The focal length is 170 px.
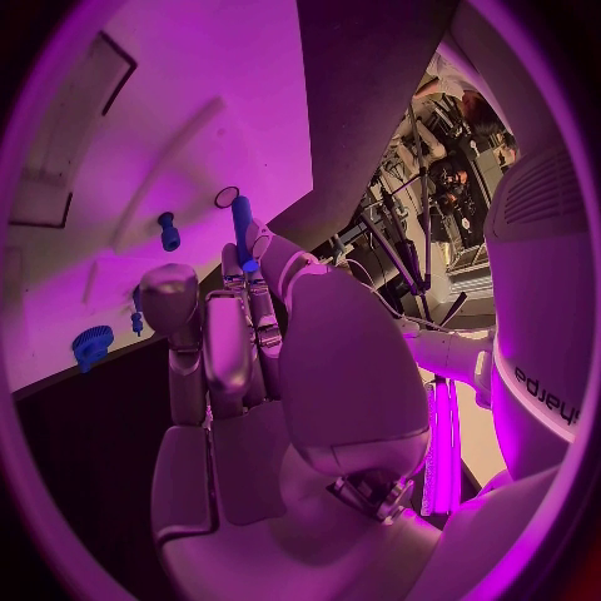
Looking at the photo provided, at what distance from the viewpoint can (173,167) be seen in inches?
2.73

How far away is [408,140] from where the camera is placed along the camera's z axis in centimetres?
154.8

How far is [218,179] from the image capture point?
0.103 metres

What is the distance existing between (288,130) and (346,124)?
0.237 feet

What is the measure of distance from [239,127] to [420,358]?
50.0 centimetres

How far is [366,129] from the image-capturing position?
0.148 m

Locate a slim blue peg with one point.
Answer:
(241, 231)

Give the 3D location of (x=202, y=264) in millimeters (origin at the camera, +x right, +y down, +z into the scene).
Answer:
(-122, -37, 197)

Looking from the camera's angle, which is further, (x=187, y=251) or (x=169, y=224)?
(x=187, y=251)

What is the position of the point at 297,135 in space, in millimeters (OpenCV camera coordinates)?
(1, -110, 115)

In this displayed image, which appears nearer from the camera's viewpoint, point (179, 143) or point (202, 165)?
point (179, 143)

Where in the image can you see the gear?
(90, 346)

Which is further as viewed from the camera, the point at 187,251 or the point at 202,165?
the point at 187,251

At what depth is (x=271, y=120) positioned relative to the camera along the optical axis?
0.089m

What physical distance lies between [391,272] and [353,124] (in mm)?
1335

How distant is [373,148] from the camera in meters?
0.194

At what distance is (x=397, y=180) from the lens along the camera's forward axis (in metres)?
2.122

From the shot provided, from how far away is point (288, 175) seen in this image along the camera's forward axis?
15.9 centimetres

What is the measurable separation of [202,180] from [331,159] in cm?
15.4
